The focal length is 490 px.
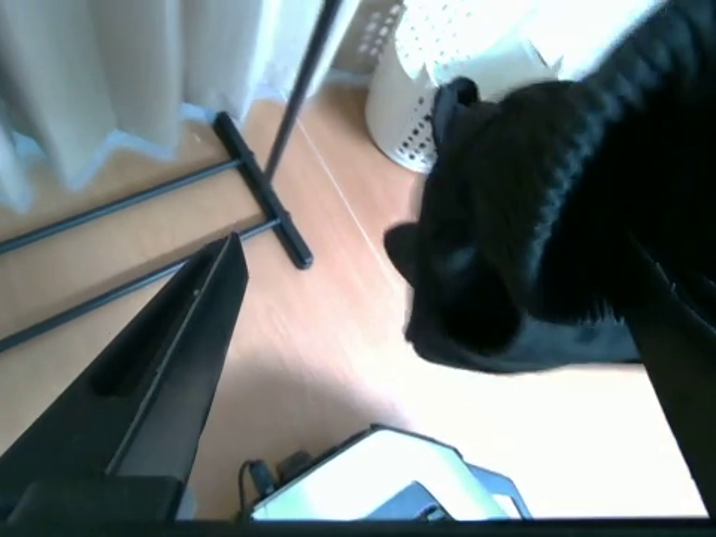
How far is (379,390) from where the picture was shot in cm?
109.3

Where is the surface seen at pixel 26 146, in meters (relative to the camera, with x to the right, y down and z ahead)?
(-0.605, -0.223, 0.933)

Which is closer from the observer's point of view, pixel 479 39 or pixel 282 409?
pixel 282 409

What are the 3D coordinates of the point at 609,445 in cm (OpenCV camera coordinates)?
(66.0, 46.5, 123.3)

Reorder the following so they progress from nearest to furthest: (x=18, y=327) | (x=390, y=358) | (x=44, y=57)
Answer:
(x=44, y=57), (x=18, y=327), (x=390, y=358)

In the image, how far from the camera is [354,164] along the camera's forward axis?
1275 millimetres

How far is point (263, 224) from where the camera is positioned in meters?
1.11

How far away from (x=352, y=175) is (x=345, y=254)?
223 millimetres

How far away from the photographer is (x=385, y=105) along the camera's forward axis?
1173mm

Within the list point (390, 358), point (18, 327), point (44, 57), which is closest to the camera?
point (44, 57)

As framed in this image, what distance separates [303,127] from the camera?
49.81 inches

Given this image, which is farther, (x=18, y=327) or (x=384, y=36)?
(x=384, y=36)

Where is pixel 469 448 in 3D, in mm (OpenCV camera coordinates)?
(258, 416, 1113)

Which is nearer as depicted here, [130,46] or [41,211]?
[130,46]

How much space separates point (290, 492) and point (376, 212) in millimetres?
723

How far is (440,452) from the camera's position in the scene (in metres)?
0.83

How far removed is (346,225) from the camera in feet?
3.95

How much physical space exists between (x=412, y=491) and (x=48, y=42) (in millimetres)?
862

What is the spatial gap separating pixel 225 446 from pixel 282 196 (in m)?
0.56

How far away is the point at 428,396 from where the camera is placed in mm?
1127

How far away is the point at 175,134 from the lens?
109.1 centimetres

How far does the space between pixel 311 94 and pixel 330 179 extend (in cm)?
22.6

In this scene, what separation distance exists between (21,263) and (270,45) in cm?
66.7
